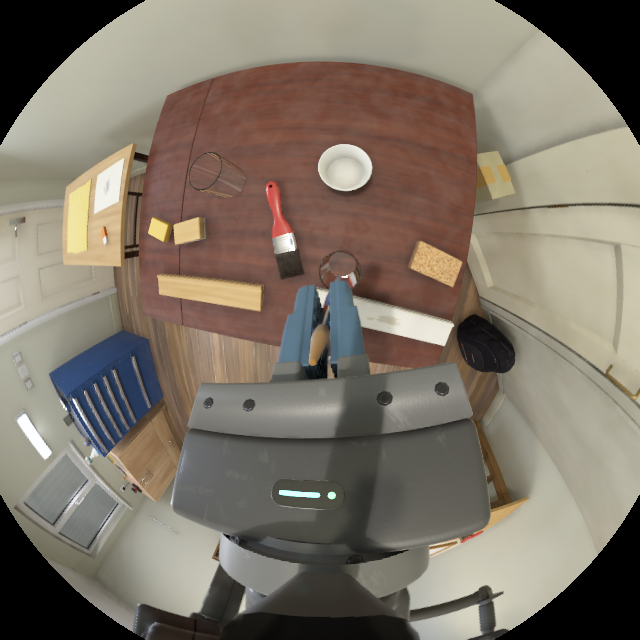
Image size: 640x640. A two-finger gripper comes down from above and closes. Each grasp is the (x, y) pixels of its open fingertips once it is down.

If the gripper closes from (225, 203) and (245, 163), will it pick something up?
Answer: No

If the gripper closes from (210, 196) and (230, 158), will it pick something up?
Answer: Yes

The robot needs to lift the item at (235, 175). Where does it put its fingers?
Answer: [[211, 197], [232, 158]]

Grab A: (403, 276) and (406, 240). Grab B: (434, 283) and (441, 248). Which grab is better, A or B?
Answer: B

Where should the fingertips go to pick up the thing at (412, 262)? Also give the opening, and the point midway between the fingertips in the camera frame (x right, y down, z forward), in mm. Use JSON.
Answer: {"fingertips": [[427, 281], [440, 246]], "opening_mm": 83, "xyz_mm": [248, -122, 423]}

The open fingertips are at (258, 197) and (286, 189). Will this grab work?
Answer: No

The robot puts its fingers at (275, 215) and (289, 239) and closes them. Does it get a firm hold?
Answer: No

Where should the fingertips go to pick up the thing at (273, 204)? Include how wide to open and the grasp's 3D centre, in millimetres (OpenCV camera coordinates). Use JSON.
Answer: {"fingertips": [[269, 231], [296, 223]], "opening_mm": 63, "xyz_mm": [-81, -200, 442]}

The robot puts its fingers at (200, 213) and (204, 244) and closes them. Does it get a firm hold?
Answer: Yes

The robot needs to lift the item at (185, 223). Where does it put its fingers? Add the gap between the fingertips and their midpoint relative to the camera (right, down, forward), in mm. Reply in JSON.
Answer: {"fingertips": [[191, 217], [192, 245]], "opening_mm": 75, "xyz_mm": [-326, -225, 462]}

